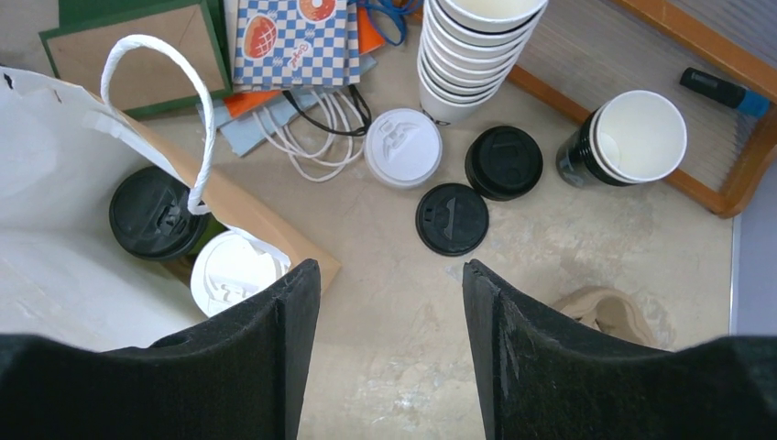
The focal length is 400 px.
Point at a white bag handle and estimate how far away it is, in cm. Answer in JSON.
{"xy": [133, 41], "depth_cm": 15.9}
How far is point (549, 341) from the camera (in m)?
0.073
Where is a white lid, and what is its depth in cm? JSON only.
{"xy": [403, 144], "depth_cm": 45.4}
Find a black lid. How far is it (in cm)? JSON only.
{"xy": [452, 214], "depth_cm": 48.0}
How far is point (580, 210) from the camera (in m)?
0.502
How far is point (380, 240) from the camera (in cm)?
49.0
